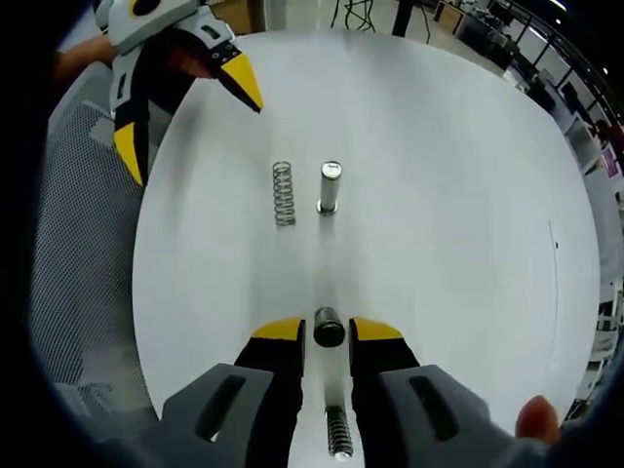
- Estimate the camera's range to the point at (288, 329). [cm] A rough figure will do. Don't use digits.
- ten centimetres
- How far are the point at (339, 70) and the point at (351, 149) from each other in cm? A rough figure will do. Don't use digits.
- fifteen centimetres
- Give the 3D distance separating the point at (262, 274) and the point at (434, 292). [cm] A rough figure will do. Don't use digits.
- fourteen centimetres
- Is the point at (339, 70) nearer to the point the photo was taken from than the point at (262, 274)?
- no
